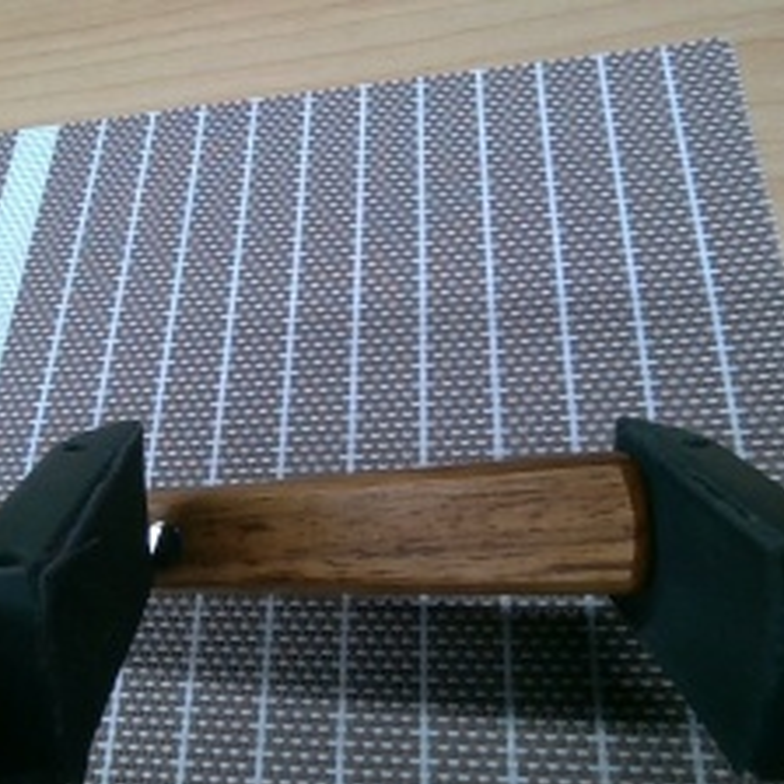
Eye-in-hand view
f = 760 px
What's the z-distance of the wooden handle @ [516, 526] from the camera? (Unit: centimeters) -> Estimated at 8.6 cm.
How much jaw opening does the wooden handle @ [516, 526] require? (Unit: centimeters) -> Somewhere near 1.3 cm.
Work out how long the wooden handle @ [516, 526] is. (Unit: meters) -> It's about 0.055 m long.
